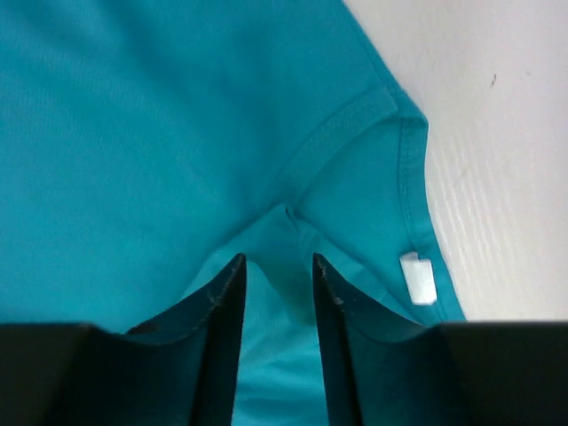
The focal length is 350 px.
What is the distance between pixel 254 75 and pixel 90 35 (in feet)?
0.242

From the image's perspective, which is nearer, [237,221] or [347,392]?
[347,392]

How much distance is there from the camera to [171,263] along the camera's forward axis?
0.183 m

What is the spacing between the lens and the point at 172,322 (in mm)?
80

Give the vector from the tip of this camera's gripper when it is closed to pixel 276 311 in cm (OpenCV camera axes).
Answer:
(-0.1, 3.2, 3.8)

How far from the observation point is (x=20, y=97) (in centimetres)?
15.8

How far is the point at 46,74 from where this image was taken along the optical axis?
0.156 meters

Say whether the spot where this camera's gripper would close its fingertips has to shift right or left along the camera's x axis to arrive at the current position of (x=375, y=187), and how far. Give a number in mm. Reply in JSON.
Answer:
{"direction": "right", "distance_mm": 49}

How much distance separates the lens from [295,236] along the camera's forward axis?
17.8 centimetres

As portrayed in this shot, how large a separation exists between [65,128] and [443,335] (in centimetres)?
18.2

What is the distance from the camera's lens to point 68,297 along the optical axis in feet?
0.608

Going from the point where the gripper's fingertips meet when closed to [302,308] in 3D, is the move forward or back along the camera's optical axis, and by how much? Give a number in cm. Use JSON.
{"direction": "forward", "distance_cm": 3.7}

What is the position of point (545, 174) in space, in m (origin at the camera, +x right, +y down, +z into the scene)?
(0.137, -0.021, 0.179)

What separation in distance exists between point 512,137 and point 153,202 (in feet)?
0.603

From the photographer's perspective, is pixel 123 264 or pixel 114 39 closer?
pixel 114 39

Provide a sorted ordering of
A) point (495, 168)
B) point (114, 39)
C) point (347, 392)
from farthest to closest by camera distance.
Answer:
point (495, 168), point (114, 39), point (347, 392)

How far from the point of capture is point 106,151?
16.6cm

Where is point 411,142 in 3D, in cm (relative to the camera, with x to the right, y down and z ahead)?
(6.4, -3.5, 17.1)

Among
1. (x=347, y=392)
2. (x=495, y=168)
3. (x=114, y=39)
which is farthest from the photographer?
(x=495, y=168)

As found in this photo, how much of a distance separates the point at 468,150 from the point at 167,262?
0.541 ft

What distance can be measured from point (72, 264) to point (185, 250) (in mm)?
60

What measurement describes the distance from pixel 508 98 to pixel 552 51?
0.027m

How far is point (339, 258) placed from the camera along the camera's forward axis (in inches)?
7.25

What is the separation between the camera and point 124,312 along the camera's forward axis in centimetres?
18.9

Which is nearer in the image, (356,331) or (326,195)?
(356,331)

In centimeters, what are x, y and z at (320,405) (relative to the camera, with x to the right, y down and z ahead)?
(2.3, 11.5, 20.8)

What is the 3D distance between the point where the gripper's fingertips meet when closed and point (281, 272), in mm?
33
